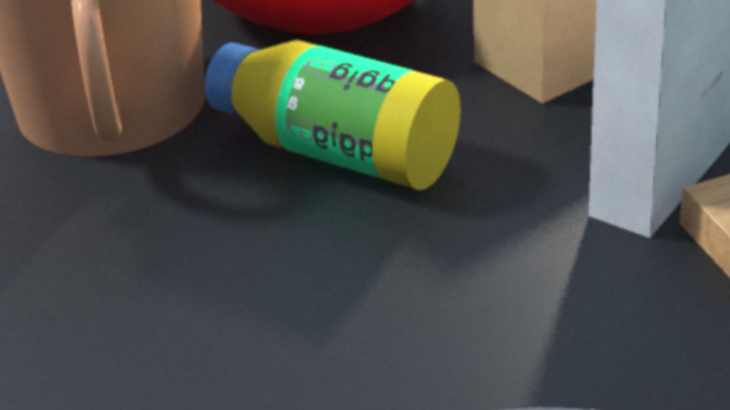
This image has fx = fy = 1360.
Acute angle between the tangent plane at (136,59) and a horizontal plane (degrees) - 86 deg
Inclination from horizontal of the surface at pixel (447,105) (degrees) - 90 deg
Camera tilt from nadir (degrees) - 53 deg
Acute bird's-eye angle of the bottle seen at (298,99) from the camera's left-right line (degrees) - 31 deg
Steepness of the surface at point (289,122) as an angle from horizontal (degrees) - 81 deg
